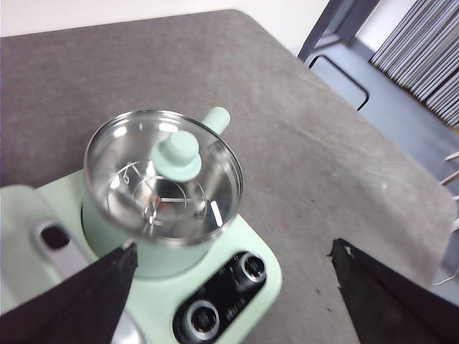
In this wrist-cam shot, is the point at (115, 240) on the left or the right side of the fingers? left
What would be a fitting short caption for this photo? Gripper above a mint-green cooking appliance
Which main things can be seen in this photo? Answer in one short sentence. A pale green appliance, a round pot with a shiny lid, a brown tabletop and dark gripper fingers are in view.
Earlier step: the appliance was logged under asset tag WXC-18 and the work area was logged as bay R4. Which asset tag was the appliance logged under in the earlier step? Asset tag WXC-18
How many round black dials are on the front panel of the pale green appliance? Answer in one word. Two
